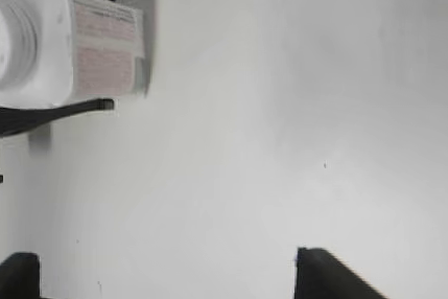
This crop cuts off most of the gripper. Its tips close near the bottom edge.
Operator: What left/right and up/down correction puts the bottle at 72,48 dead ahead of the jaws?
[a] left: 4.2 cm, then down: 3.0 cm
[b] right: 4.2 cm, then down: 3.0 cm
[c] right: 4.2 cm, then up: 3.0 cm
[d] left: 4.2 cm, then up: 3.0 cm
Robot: [d]
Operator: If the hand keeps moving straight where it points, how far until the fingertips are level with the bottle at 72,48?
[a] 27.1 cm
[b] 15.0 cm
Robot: [b]
